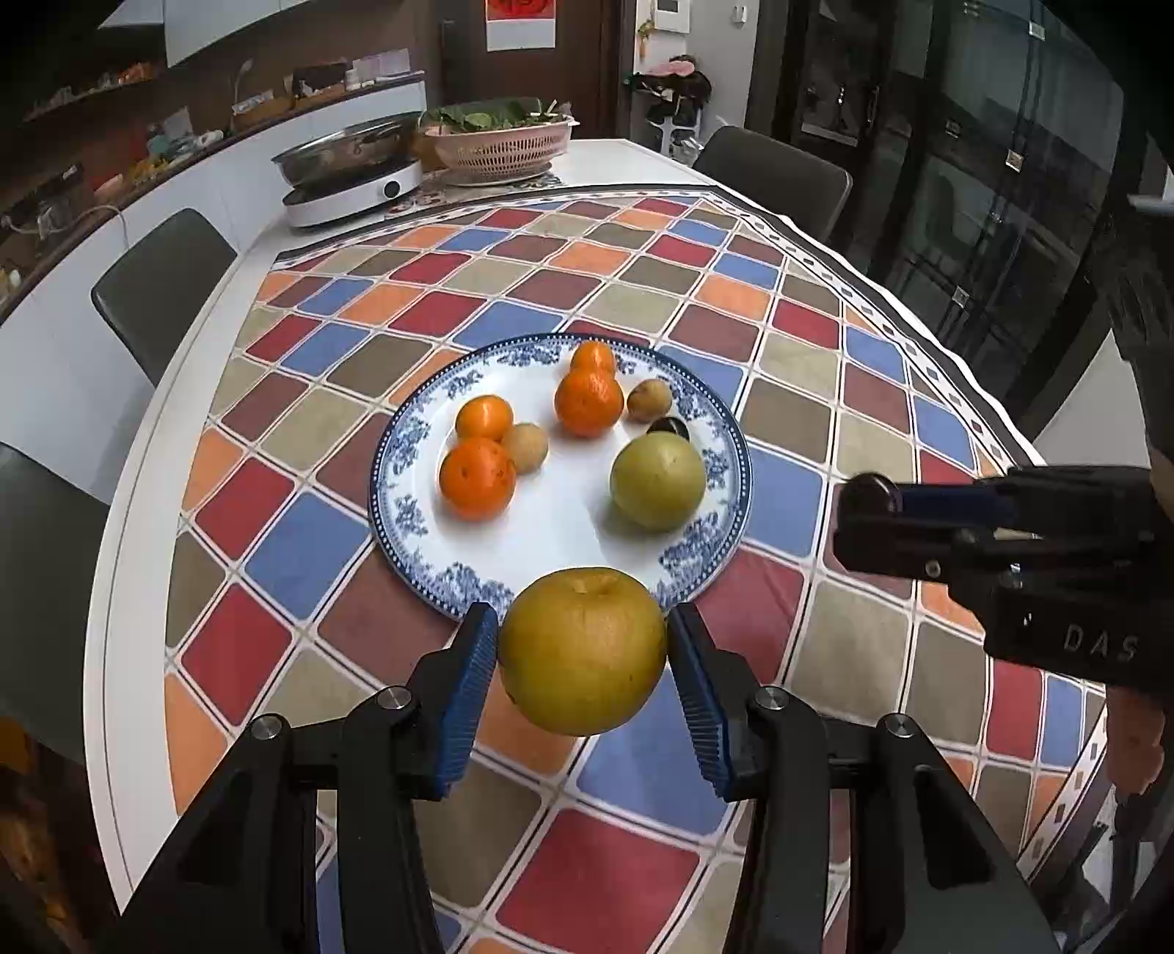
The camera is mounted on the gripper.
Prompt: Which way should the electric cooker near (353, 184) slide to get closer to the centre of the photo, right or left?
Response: Right.

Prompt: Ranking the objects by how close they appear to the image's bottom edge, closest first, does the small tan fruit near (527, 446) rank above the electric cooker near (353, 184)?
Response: Yes.

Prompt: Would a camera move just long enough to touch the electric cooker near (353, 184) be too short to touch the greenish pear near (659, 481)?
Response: No.

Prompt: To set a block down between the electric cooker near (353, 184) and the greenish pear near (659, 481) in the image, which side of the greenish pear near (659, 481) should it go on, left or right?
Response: Left.

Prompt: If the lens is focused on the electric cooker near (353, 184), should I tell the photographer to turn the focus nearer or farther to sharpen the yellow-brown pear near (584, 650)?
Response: Nearer.

